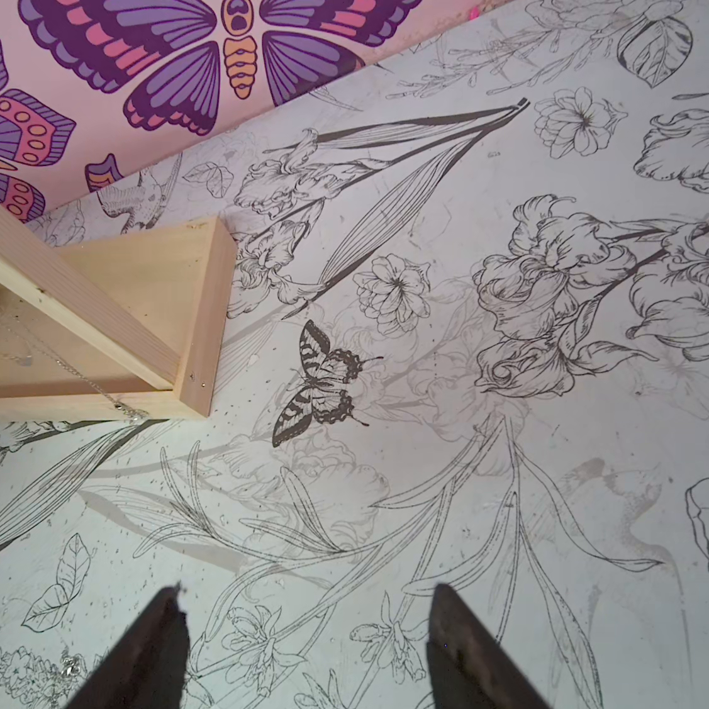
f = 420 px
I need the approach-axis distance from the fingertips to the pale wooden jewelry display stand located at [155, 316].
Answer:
0.29 meters
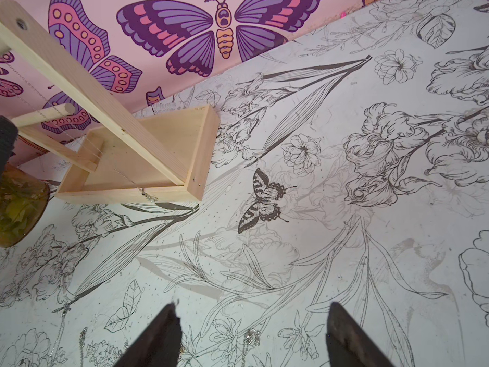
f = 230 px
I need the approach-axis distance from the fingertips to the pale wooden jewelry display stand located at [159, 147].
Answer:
0.21 meters
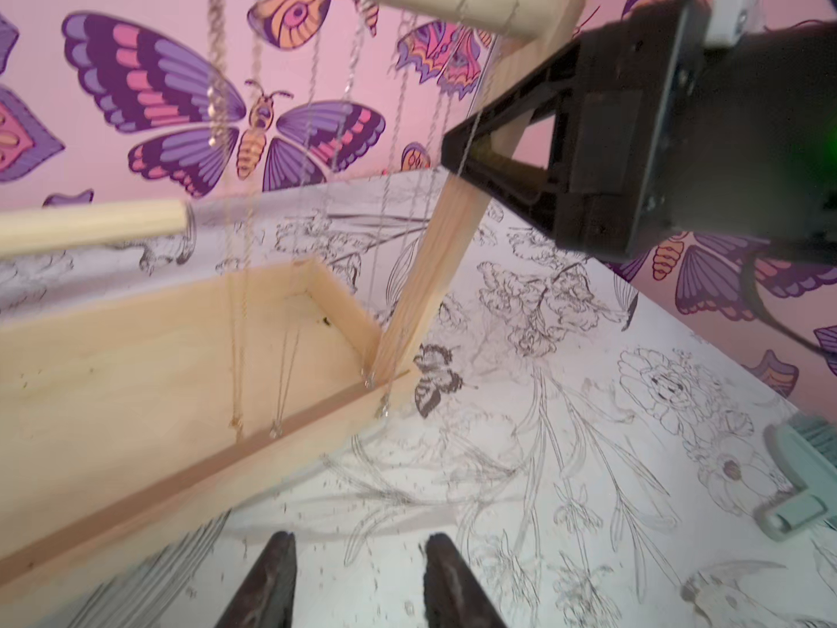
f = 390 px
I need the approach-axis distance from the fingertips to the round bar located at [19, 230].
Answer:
0.08 meters
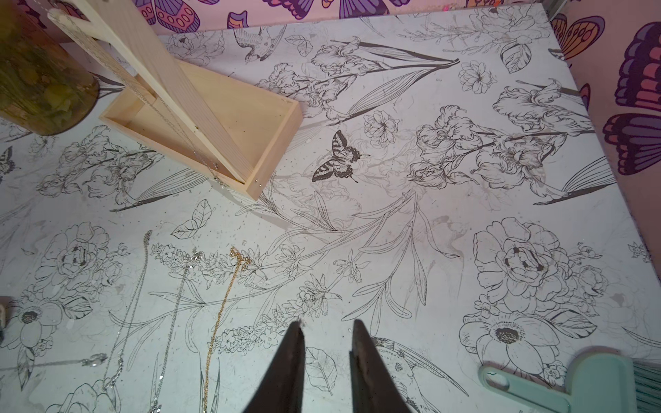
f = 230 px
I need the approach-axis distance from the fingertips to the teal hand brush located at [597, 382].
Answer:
0.07 meters
